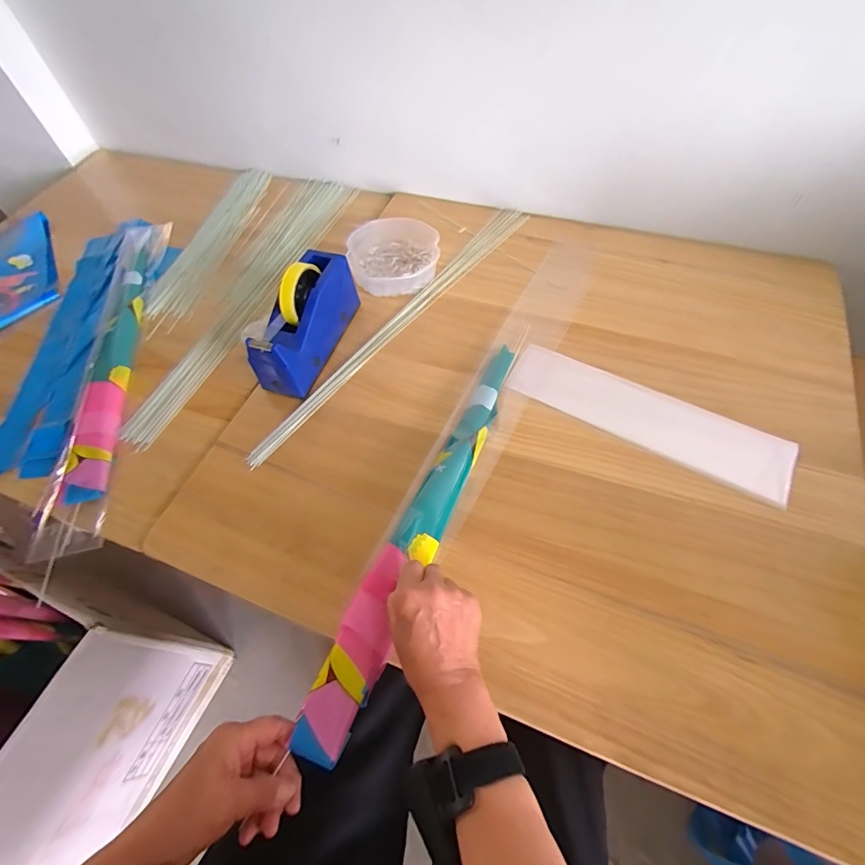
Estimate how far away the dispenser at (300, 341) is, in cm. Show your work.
Opposite edges: (342, 255), (264, 389)
Real size ~ 21.9 cm
Size in the image = sqrt((342 - 264)**2 + (389 - 255)**2) = 155 px
Focal length ~ 430 px
Distance = focal length * real size / size in the image = 430 * 21.9 / 155 = 60.8 cm
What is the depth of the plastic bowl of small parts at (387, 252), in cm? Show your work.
Opposite edges: (346, 254), (440, 254)
Real size ~ 15.8 cm
Size in the image = 440 - 346 = 94 px
Distance = focal length * real size / size in the image = 430 * 15.8 / 94 = 72.3 cm
